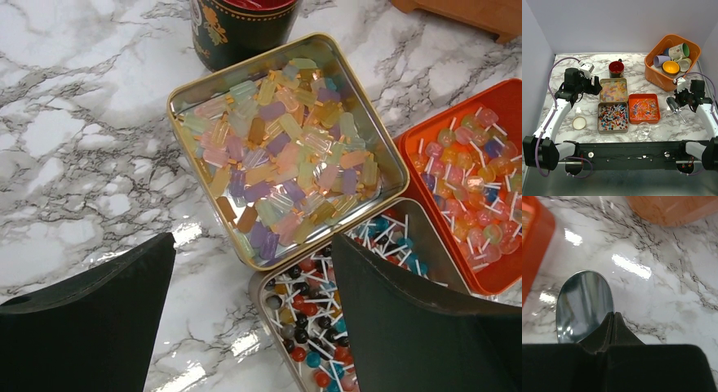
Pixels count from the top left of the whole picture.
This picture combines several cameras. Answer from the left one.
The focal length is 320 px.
[request] How far do I shift left or right to line up with the orange tray seen at (473, 196)? (in cm) Tell me briefly.
[reply] About 25.7 cm right.
[request] How far left or right should I steer the arm to line up with the silver tin seen at (327, 327)? (in cm) Tell me briefly.
[reply] That's 7.0 cm right.
[request] how far till the fingertips are even with the orange tray seen at (473, 196)
(in cm) Tell me briefly.
[reply] Around 16.4 cm to go.
[request] How deep is the gold tin seen at (285, 147) relative to the fingertips, in the gripper's pointing direction? (in cm) Tell me briefly.
[reply] Roughly 17.7 cm.
[request] Sighting down the gripper, is the gold tin seen at (285, 147) within 5 cm of that line?
[reply] Nope
[request] Would you say the dark mug seen at (237, 29) is left or right of the gripper? Tell me briefly.
[reply] Should be left.
[request] What is the depth gap between the gripper fingertips and the dark mug seen at (237, 29), along the approach direction only? (in cm) Tell me briefly.
[reply] 20.2 cm forward.
